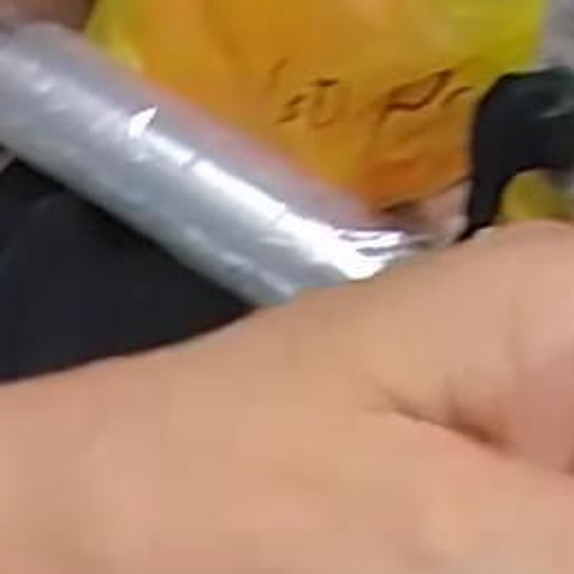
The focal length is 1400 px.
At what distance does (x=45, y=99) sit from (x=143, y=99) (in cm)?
5.0

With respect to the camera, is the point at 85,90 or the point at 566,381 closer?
the point at 566,381

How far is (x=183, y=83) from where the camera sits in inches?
27.41

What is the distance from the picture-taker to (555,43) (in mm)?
501

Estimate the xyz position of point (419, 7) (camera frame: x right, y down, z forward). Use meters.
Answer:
(0.057, -0.120, 0.600)

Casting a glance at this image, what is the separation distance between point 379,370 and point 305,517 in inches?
0.78

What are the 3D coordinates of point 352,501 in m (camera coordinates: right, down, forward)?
(0.007, 0.024, 0.158)

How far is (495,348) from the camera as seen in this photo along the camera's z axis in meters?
0.169

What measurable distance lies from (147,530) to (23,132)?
21.98 inches

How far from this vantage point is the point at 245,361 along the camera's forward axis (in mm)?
174

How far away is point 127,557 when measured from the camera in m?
0.167

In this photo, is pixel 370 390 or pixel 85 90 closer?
pixel 370 390

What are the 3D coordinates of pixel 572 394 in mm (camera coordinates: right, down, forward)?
(34, 13, 170)

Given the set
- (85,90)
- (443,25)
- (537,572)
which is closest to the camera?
(537,572)

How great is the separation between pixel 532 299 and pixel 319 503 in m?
0.037

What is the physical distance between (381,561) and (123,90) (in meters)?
0.551

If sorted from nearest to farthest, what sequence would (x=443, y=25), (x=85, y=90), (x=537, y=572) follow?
(x=537, y=572) < (x=443, y=25) < (x=85, y=90)

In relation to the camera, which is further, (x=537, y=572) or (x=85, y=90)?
(x=85, y=90)

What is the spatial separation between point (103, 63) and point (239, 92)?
73 mm

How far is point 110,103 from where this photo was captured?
680mm

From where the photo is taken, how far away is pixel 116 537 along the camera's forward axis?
0.168 metres

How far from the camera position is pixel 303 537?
15.8 cm

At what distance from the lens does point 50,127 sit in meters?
0.694
